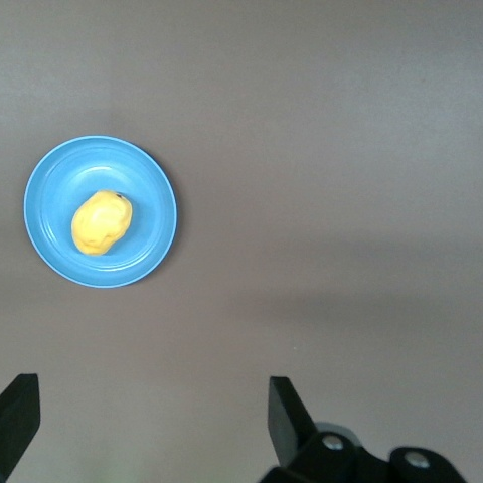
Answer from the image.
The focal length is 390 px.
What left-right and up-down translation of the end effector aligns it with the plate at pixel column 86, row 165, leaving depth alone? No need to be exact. Go 113 millimeters to the left and 120 millimeters up.
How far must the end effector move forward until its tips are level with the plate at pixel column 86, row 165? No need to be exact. That'd be 362 millimeters.
